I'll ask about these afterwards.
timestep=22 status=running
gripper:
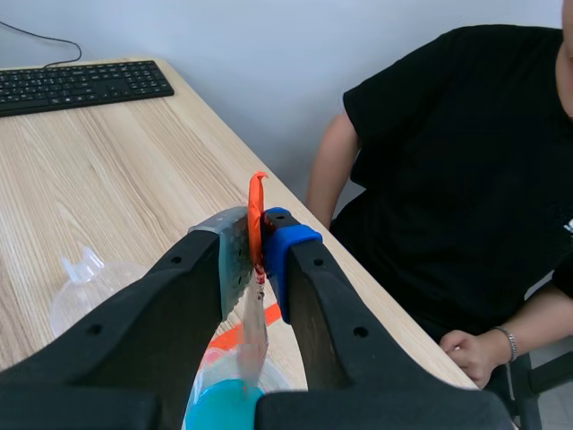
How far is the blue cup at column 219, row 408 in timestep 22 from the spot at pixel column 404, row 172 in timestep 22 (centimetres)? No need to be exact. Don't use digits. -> forty-eight centimetres
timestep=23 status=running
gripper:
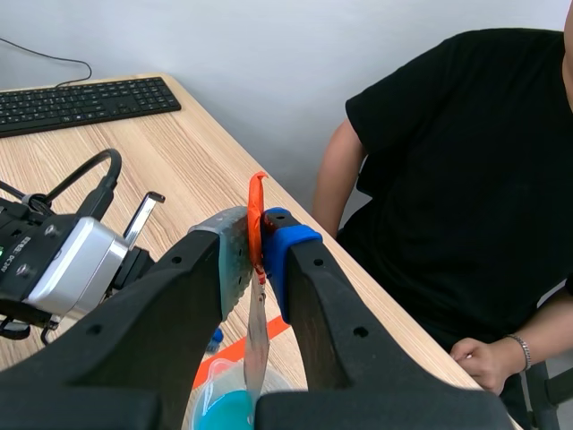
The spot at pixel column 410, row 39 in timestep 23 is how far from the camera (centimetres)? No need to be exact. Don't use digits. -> seventy-two centimetres
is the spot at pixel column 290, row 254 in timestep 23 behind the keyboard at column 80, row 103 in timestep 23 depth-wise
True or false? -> false
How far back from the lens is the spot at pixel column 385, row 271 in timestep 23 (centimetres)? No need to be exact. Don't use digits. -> sixty-nine centimetres
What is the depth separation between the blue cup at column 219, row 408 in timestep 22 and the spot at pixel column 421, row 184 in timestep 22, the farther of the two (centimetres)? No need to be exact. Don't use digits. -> twenty-eight centimetres
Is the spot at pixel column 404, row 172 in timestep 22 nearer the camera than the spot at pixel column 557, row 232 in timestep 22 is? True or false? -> false
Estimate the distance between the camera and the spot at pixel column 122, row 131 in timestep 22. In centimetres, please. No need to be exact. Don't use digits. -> sixty centimetres
